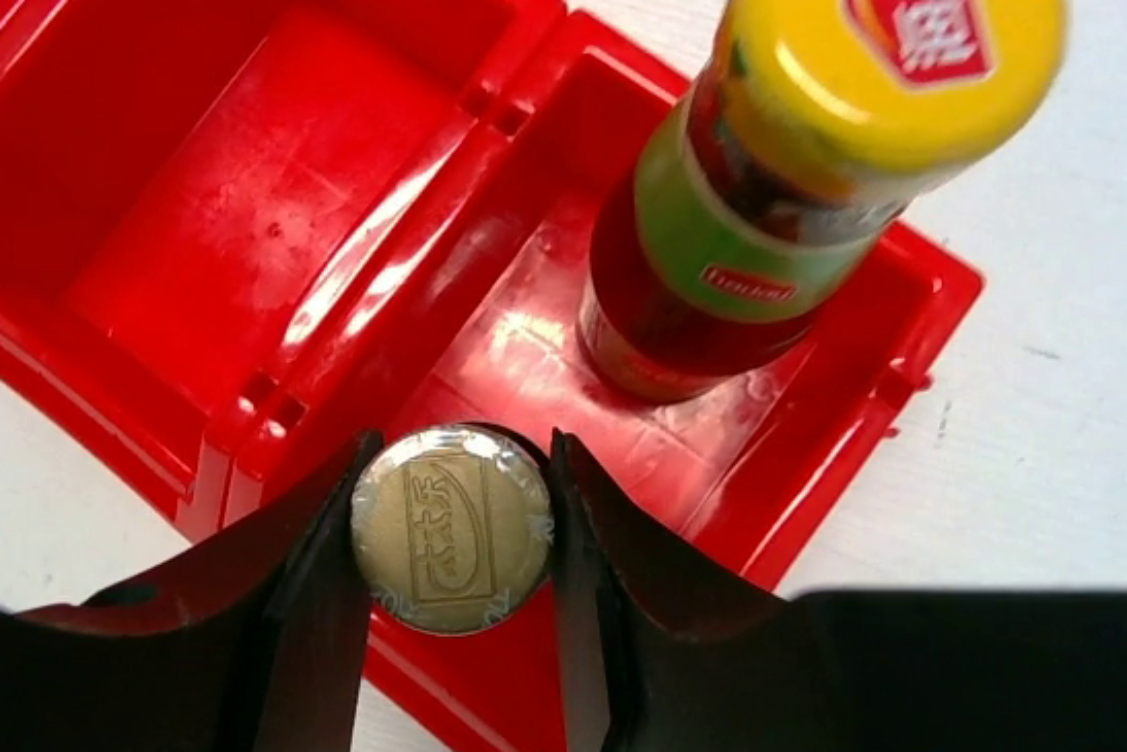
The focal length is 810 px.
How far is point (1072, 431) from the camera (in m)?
0.254
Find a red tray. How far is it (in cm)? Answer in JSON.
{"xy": [250, 196], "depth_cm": 27.9}
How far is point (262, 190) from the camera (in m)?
0.279
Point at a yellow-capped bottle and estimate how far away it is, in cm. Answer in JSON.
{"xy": [893, 31], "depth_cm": 7.7}
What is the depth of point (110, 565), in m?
0.273
